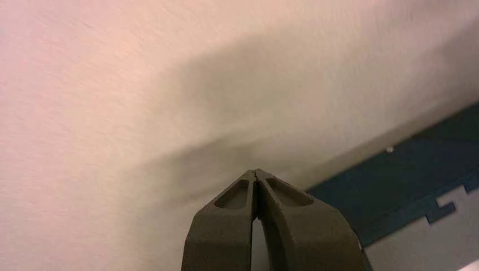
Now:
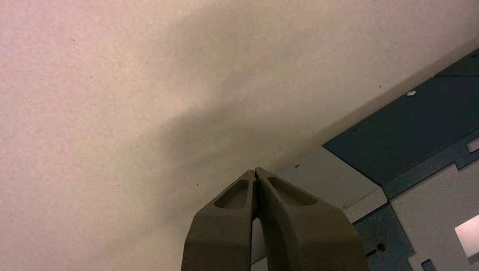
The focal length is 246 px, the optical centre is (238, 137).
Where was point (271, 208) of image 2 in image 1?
on the gripper
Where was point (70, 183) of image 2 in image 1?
out of view
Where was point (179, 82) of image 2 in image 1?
hidden
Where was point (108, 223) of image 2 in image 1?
out of view
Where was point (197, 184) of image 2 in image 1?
out of view
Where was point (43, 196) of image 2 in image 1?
out of view
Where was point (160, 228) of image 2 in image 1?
out of view
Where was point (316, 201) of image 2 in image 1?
on the gripper
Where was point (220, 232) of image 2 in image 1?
on the gripper
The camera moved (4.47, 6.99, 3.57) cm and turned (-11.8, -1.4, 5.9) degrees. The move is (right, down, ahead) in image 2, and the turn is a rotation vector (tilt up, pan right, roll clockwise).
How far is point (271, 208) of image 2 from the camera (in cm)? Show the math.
Same point in image 1: it moves with the camera, so can't triangulate
Depth ≈ 10.2 cm
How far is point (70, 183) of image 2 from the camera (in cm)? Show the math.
Same point in image 1: out of view, so can't triangulate
Depth ≈ 19.0 cm
